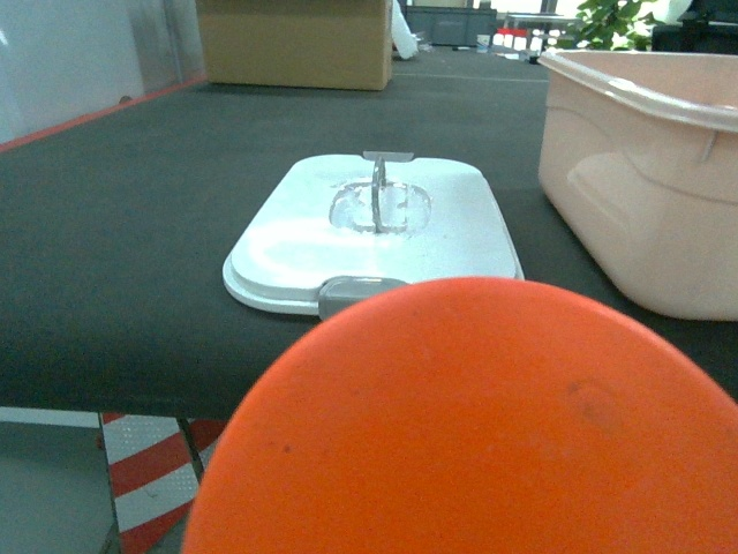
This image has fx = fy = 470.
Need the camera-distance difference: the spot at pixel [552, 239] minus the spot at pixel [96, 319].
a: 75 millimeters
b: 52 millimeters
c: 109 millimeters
c

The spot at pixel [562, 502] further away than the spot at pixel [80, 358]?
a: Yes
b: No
b

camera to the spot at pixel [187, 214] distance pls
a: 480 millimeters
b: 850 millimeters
a

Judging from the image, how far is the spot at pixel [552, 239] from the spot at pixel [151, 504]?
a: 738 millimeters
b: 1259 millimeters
a

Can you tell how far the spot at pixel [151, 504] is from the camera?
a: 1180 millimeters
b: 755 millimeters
b

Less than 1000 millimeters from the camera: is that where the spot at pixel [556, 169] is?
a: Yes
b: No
a

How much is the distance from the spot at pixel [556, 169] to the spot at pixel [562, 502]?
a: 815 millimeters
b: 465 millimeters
b

